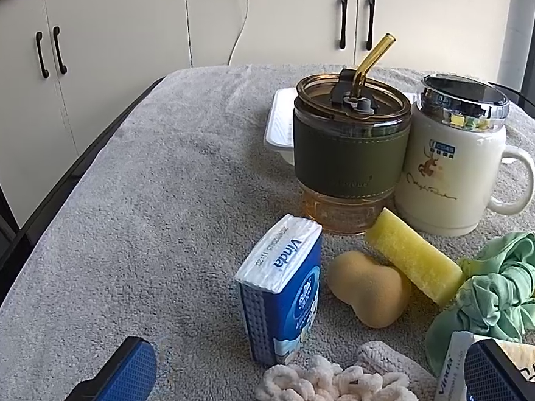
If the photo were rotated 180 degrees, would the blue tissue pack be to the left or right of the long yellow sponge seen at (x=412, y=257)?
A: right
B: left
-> A: right
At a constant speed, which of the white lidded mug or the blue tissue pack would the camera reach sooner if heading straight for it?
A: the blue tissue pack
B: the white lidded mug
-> A: the blue tissue pack
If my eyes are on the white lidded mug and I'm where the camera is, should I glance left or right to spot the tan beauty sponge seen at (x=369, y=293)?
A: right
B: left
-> B: left
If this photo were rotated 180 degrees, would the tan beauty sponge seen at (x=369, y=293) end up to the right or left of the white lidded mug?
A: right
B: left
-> A: right
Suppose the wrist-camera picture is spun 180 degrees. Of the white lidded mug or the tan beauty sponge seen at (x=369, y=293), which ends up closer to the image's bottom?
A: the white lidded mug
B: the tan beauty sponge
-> A: the white lidded mug
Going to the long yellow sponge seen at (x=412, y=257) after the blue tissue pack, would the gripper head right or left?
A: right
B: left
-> A: right
